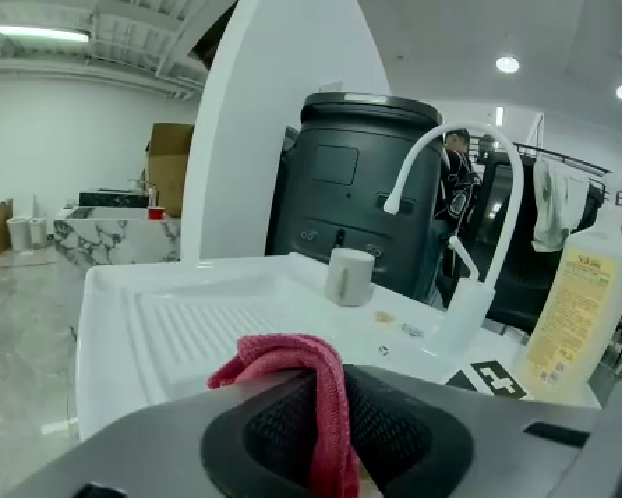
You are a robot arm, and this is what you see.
Prompt: In this picture, how far from the camera is the cloth located at [328, 410]?
Response: The depth is 83 mm.

Prompt: Determine whether the point at [229, 317] is located at a distance greater than 200 mm from the camera. Answer yes or no.
Response: Yes

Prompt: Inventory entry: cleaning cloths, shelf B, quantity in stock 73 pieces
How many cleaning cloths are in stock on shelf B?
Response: 73 pieces

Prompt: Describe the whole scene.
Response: A gripper holds a pinkish-red cloth over a white sink unit with a ridged draining area, a curved white faucet, a mug and a bottle with a yellow label. Behind it are a large dark container and a person in dark clothing. To the left, a room with white walls has a marble-patterned counter and a cardboard box.

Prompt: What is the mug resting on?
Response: The mug is resting on the white sink counter.

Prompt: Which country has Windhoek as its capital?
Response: Windhoek is the capital of Namibia.

Prompt: Okay, the point at [467, 264] versus the point at [469, 113]: which one's closer to the camera?
Response: The point at [467, 264] is closest.

Prompt: Can you tell if the point at [445, 108] is more than 2000 mm away from the camera? Answer yes or no.
Response: Yes

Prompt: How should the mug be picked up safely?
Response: Grip it gently by its handle or around its sides, and keep it upright in case there is liquid inside.

